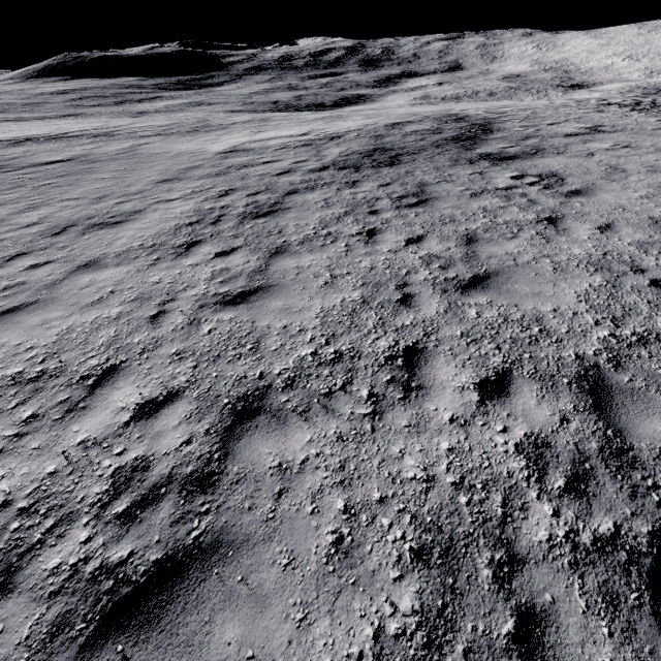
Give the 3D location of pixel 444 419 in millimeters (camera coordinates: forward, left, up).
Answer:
(3664, -1265, -990)

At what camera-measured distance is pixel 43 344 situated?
16.6ft

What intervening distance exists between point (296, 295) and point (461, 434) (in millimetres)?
3396

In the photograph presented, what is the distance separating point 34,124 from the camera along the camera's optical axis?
29.5m

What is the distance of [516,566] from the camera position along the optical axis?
2613mm

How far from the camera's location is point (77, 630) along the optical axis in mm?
2455

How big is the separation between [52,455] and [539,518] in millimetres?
4878

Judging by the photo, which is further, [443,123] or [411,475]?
[443,123]

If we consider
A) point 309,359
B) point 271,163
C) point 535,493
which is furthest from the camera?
point 271,163

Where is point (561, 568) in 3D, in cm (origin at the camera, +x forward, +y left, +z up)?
(259, -181, -187)

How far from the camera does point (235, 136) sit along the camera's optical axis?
1883 cm

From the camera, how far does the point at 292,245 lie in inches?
287

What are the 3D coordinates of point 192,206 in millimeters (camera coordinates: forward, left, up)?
(9812, 4094, 3695)

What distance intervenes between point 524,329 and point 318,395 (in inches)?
122

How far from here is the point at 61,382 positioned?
14.5 feet

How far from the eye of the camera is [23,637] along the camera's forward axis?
2439 millimetres

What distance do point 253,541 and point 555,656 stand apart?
230 cm

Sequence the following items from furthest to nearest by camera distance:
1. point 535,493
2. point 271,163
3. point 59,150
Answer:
point 59,150 > point 271,163 > point 535,493

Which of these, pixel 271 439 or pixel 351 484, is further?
pixel 271 439

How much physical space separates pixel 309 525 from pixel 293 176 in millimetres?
11490

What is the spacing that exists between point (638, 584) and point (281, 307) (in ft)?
16.1

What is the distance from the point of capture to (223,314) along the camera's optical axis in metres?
5.40
